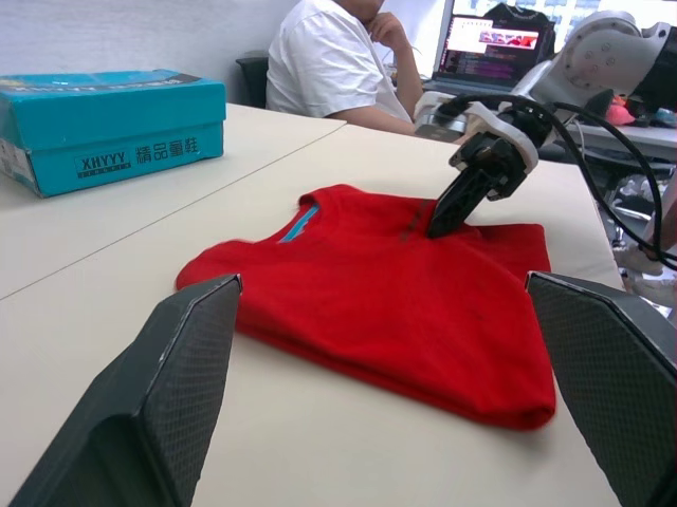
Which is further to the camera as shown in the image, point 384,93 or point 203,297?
point 384,93

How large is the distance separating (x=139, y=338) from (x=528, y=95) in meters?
0.40

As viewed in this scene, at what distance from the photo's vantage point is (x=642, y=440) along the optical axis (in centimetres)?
6.3

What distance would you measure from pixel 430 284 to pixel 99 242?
10.16 inches

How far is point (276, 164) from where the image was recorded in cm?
54.2

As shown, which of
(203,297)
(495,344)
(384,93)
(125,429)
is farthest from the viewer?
(384,93)

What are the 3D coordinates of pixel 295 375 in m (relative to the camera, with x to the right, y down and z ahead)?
(-0.022, 0.065, 0.220)

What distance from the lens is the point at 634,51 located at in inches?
13.08

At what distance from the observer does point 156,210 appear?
1.270 ft

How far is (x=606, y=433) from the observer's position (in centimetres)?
7.2

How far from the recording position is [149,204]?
0.40 metres

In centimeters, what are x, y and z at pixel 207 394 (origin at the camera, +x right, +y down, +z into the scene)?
(-2.4, 2.6, 7.6)

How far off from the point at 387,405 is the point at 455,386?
0.04 m

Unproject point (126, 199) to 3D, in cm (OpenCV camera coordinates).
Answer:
(-20.6, -5.2, 40.4)

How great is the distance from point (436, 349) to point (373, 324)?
39 mm

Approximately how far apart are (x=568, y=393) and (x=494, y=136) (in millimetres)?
308

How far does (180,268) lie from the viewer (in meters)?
0.30

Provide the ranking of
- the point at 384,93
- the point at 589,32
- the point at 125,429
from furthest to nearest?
the point at 384,93 > the point at 589,32 > the point at 125,429

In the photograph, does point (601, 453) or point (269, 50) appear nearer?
point (601, 453)

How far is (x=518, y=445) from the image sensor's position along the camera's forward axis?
19.5cm

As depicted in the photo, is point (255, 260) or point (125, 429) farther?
point (255, 260)

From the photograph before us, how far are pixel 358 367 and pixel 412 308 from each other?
63 mm

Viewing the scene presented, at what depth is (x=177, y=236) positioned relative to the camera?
349mm
